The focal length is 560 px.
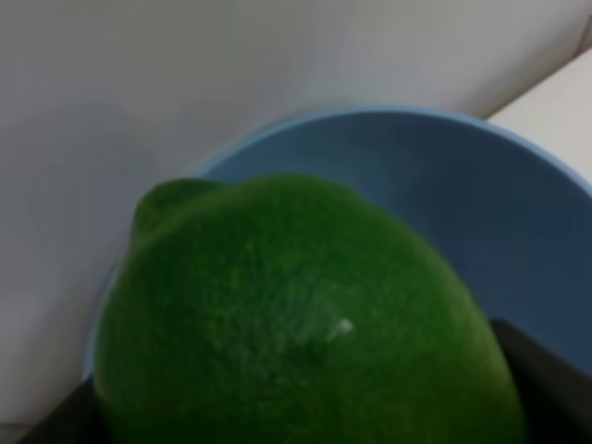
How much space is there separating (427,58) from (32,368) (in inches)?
8.84

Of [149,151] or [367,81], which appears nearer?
[149,151]

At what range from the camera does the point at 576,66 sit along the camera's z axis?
301 millimetres

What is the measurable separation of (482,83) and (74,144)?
0.207 metres

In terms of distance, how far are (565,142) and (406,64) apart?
4.05 inches

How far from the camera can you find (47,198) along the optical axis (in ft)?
0.617

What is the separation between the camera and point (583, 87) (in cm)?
29.6

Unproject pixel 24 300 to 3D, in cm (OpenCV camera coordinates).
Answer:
(-10.4, 3.1, 21.7)

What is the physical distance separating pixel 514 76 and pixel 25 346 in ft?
0.902

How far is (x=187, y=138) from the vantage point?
203 millimetres

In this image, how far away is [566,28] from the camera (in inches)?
11.76

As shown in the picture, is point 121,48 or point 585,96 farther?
point 585,96

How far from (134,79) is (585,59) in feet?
0.802

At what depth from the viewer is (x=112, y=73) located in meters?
0.167

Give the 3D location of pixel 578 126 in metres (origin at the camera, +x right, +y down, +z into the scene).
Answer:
(0.143, -0.047, 0.288)

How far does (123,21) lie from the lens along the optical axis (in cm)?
15.7

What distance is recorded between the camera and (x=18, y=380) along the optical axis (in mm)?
259

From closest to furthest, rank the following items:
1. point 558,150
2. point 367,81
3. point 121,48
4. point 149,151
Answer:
point 121,48 → point 149,151 → point 367,81 → point 558,150

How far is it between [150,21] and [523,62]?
0.703 feet

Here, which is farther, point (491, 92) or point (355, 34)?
point (491, 92)

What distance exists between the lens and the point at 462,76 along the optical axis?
0.275 m

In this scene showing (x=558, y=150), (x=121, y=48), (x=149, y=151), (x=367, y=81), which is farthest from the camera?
(x=558, y=150)

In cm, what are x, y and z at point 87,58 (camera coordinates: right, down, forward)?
(-5.8, -4.5, 15.9)
